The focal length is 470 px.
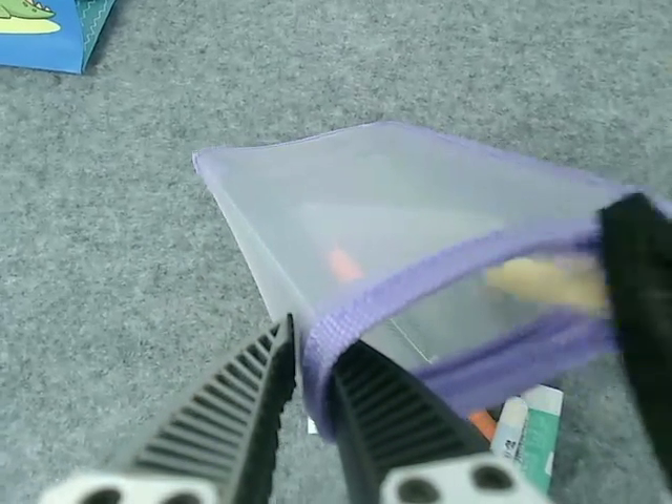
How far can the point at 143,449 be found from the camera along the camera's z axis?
0.269 ft

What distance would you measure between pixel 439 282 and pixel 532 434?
0.172m

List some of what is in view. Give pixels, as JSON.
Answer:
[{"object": "pouch", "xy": [400, 219]}]

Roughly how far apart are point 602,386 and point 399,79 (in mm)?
221

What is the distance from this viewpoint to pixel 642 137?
29.7 centimetres

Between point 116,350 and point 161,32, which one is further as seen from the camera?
point 161,32

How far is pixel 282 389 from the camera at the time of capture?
0.111m

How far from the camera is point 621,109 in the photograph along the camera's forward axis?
0.993ft

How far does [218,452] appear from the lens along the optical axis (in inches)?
3.23

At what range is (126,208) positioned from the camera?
297 millimetres

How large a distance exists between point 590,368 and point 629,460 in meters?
0.049

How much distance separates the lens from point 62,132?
314mm

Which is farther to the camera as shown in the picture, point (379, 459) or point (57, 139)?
point (57, 139)

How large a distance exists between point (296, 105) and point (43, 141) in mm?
168

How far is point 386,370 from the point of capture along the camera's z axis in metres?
0.104

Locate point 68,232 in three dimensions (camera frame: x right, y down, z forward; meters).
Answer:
(-0.164, -0.012, 0.294)

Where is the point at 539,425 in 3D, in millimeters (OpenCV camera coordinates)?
(102, 86, 237)

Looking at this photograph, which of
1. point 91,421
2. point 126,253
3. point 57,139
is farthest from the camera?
point 57,139
